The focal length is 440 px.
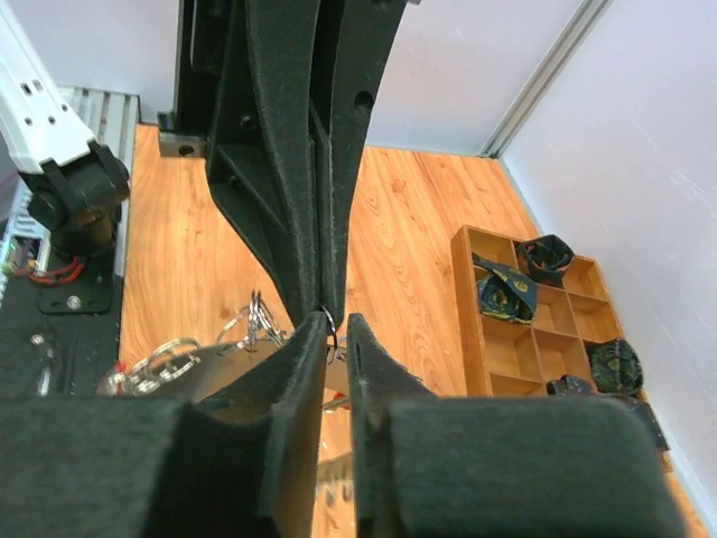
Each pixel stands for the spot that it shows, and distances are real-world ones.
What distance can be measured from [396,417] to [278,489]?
3.5cm

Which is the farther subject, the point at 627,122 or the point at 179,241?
the point at 627,122

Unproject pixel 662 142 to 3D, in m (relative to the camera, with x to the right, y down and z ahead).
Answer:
(0.466, -0.187, 0.654)

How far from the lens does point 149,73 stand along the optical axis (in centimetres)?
69.1

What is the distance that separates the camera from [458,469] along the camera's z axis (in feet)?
0.099

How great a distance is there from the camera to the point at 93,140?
429 mm

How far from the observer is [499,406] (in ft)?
0.109

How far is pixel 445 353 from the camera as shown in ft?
1.998

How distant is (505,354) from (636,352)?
235 mm

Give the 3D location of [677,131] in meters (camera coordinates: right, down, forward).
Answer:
(0.475, -0.198, 0.635)

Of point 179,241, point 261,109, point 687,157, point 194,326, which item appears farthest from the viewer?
point 687,157

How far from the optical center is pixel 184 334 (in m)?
0.511

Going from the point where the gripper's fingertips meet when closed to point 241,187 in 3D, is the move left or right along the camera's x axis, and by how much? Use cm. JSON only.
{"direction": "left", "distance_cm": 4.1}

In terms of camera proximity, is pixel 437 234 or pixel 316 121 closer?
pixel 316 121

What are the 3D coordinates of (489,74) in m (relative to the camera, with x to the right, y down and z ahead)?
(0.258, -0.368, 0.833)

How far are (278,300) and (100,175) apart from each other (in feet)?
0.821

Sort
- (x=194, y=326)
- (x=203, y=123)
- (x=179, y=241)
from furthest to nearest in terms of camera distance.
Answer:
(x=179, y=241) > (x=194, y=326) > (x=203, y=123)

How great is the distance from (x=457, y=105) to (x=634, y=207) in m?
0.380

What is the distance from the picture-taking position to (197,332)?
0.519 metres

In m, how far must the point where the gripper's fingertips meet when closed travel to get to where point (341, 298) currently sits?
0.010

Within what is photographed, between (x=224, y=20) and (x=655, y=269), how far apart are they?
73.4 cm

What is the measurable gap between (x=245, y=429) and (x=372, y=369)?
51 millimetres

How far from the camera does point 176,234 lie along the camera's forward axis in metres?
0.588

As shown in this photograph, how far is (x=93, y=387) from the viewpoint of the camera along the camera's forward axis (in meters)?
0.448

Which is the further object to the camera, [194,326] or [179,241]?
[179,241]

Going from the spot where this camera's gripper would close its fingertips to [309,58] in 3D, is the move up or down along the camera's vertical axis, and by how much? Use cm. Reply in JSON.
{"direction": "up", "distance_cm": 8.2}

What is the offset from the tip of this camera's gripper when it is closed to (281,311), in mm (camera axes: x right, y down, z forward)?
(-89, 39, 419)
